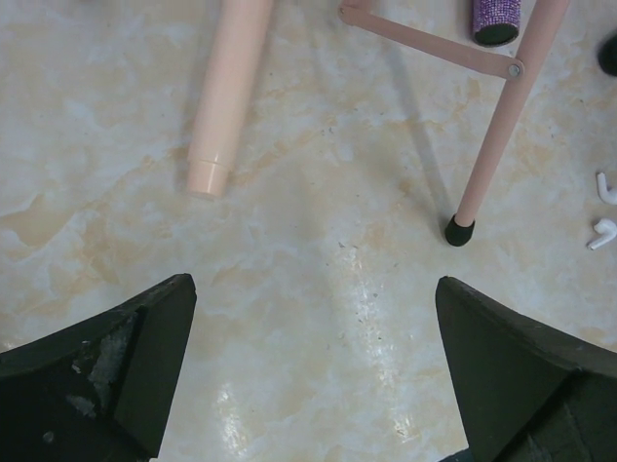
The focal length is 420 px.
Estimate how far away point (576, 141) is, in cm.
38.5
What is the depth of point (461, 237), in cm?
32.2
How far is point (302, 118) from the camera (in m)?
0.320
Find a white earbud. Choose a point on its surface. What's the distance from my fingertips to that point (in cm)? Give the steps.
Where the fingertips would meet: at (311, 289), depth ~ 14.9 cm
White earbud: at (604, 228), depth ~ 37.1 cm
Forward = object depth - fingertip depth = 37.1 - 14.9 = 22.2 cm
Right of the fingertips ~ 26.0 cm
Down from the fingertips ~ -2.4 cm
Total distance = sqrt(forward**2 + right**2 + down**2) = sqrt(22.2**2 + 26.0**2 + (-2.4)**2) = 34.3 cm
